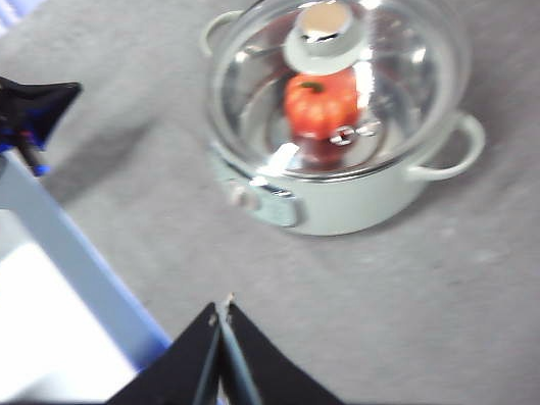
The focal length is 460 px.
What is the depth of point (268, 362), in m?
0.094
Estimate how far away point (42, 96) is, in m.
0.515
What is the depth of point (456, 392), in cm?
42.8
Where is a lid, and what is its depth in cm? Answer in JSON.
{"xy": [318, 86], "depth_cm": 46.6}
